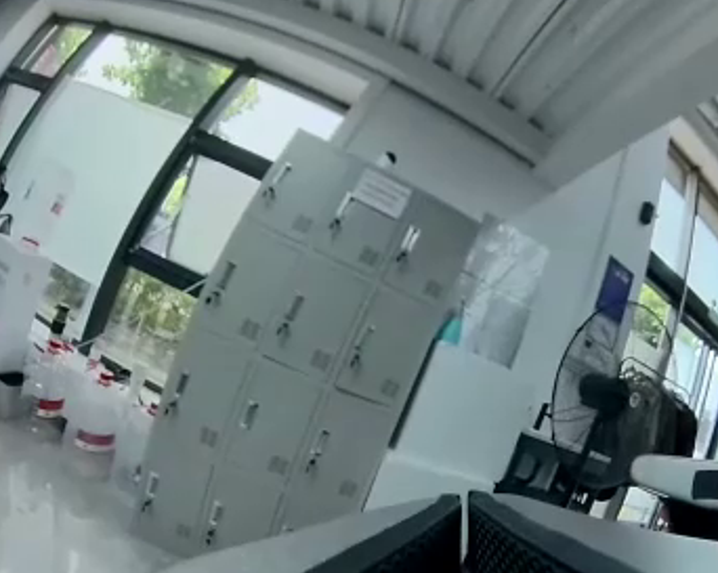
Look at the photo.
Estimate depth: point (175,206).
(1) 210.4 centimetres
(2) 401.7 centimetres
(1) 210.4 centimetres

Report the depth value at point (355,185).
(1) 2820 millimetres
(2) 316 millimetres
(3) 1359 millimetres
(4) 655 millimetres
(3) 1359 millimetres

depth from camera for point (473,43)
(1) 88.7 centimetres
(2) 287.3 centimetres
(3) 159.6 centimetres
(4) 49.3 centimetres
(3) 159.6 centimetres

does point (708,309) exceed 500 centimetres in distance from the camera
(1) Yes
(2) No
(2) No

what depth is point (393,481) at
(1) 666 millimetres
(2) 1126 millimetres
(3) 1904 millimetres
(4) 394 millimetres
(2) 1126 millimetres

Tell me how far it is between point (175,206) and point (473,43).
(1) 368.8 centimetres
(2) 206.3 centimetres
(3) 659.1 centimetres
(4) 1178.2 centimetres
(2) 206.3 centimetres

